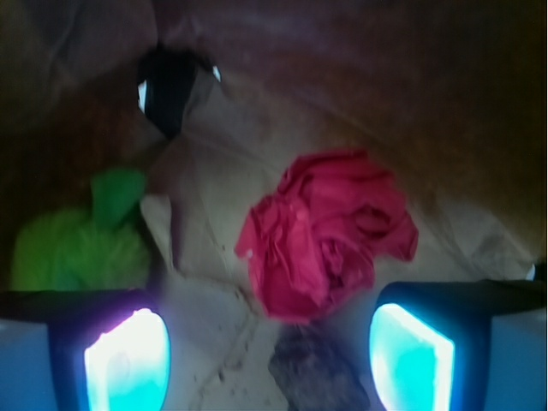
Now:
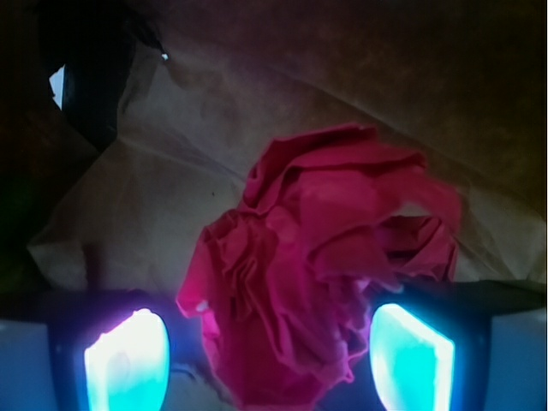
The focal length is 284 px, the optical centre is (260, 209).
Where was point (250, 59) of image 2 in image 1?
[279, 85]
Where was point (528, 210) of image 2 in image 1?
[480, 204]
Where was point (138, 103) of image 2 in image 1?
[197, 108]
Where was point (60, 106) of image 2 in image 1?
[142, 107]
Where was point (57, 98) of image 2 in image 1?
[141, 101]
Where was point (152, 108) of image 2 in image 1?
[208, 112]
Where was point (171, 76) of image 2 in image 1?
[222, 91]
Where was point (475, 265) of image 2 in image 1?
[439, 242]
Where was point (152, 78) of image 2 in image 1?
[209, 91]
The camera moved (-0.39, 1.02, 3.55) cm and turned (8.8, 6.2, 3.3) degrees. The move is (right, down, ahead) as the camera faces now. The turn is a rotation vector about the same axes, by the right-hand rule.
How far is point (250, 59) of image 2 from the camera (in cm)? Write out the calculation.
Same point in image 1: (279, 85)
Lens distortion: small
Without the rotation = (279, 85) rotated by (-8.8, -6.2, -3.3) degrees = (242, 134)
Parallax in y = 134 - 59 = 75 px
Pixels from centre = 134 - 209 = -75 px
Depth = (focal length · move down - pixels from centre · move ahead) / parallax = (284 · 1.02 - (-75) · 3.55) / 75 = (289.68 - (-266.25)) / 75 = 555.93 / 75 = 7.4 cm
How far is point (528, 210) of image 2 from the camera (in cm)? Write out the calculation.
Same point in image 1: (480, 204)
Lens distortion: too large to triangulate
Depth by eye ≈ 7.0 cm
